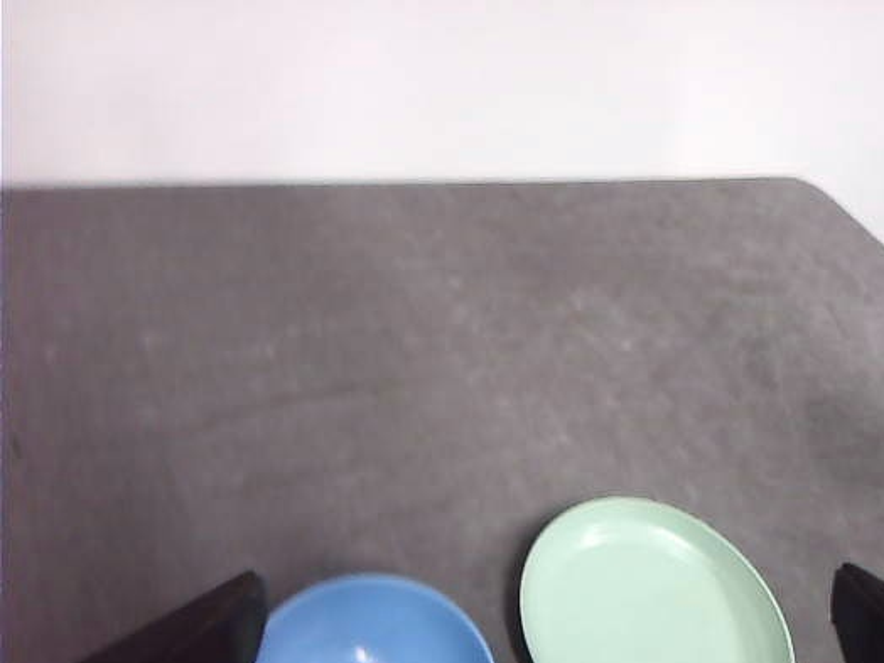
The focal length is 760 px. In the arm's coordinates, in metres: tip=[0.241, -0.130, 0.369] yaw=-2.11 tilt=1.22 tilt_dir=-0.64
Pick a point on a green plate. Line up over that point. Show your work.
Green plate: at (658, 636)
Where the gripper would land: below the picture
Gap right in the picture ≈ 0.170 m
Gap up in the picture ≈ 0.222 m
Picture right, in the arm's axes = (cos(yaw), sin(yaw)) = (cos(-2.11), sin(-2.11)) = (-0.513, -0.858)
Picture up, in the arm's axes = (-sin(yaw), cos(yaw)) = (0.858, -0.513)
Move = gap right · picture right + gap up · picture up = 0.170 · (-0.513, -0.858) + 0.222 · (0.858, -0.513) = (0.103, -0.260) m
New position = tip + move = (0.241, -0.130) + (0.103, -0.260) = (0.344, -0.390) m
Length of the move = √(0.103² + (-0.260)²) = 0.280 m
Lined up to begin with (within 0.02 m)? 0.280 ≥ 0.02, so no
